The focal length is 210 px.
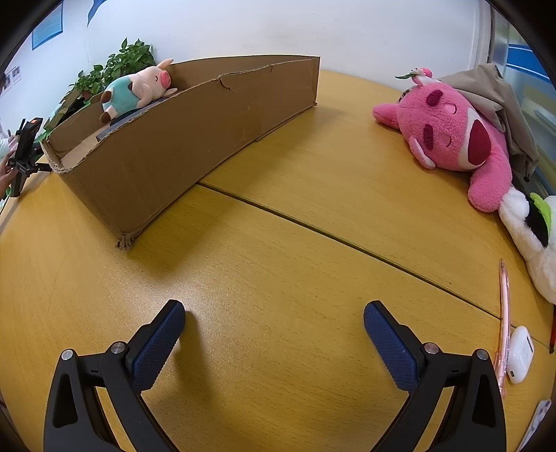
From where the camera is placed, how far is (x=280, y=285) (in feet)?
0.41

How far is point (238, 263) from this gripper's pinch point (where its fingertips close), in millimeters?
33

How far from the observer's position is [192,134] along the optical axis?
143 millimetres

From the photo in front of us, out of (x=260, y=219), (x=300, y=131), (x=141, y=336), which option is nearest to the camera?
(x=141, y=336)

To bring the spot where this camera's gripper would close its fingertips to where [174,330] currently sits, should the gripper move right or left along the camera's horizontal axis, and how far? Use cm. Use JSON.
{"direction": "left", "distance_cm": 5.2}

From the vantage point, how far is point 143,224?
0.14 meters

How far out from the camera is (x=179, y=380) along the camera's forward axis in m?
0.09

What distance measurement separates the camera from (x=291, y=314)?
4.52 inches

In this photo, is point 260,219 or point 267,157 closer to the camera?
point 260,219

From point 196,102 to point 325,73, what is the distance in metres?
0.70

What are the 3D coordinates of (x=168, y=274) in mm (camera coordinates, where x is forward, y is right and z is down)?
(128, -71, 23)

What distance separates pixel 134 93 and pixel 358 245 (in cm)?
49.6

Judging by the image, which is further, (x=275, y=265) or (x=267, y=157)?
(x=267, y=157)

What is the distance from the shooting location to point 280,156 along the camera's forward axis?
20.5cm

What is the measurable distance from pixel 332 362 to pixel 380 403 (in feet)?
0.13

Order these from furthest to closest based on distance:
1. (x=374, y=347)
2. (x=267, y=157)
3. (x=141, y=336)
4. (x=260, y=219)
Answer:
(x=267, y=157) > (x=260, y=219) > (x=374, y=347) > (x=141, y=336)

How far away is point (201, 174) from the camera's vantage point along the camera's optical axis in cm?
17.7

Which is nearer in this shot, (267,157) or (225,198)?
(225,198)

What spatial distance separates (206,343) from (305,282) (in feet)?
0.22

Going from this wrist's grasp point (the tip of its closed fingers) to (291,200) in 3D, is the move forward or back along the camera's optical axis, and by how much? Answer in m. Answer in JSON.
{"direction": "forward", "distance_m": 0.038}

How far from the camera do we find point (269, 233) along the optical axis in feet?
0.49

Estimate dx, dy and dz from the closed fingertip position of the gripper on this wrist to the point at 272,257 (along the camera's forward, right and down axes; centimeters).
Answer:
(0.8, -0.3, -2.5)

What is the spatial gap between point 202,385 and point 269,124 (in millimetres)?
257

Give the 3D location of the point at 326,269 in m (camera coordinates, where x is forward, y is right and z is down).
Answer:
(0.132, 0.032, 0.018)

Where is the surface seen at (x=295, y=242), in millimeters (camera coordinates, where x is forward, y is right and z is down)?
(143, 14, 1)

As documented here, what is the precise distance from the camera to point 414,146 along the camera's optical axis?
201mm

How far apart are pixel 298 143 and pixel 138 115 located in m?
0.17
